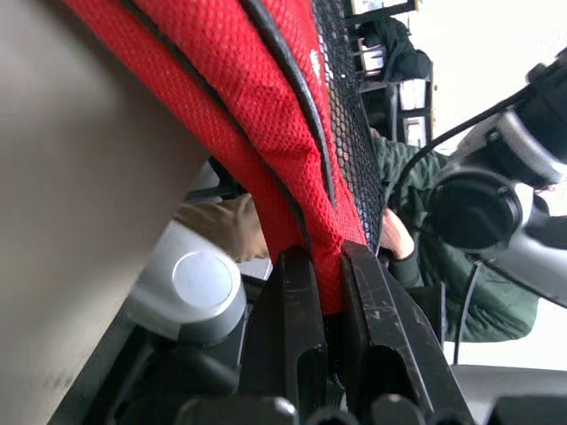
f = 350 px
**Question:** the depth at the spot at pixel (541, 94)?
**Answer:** 0.206 metres

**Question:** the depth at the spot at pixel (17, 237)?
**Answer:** 0.079 metres

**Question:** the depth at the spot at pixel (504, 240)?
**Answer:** 0.240 metres

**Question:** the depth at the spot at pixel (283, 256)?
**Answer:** 0.080 metres

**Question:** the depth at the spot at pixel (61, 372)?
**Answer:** 0.091 metres

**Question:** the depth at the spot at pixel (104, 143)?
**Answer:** 0.094 metres

